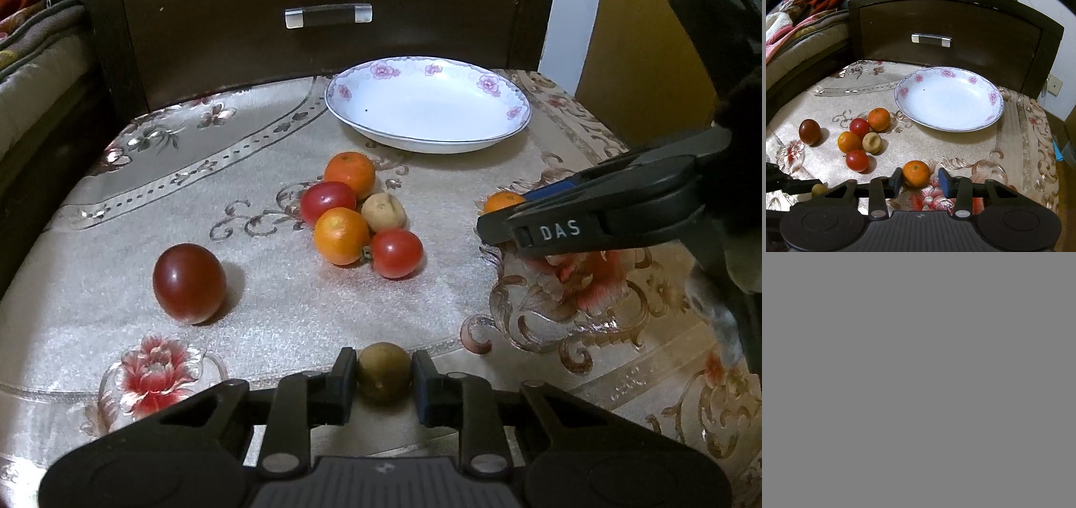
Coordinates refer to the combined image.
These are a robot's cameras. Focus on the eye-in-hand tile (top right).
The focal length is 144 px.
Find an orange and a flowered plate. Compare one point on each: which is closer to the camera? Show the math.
Orange: pixel (916, 175), depth: about 14.8 cm
Flowered plate: pixel (899, 93), depth: about 22.9 cm
Compare the depths: 14.8 < 22.9
Answer: orange
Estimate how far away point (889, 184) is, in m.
0.096
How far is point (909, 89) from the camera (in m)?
0.253
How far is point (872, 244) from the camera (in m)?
0.037
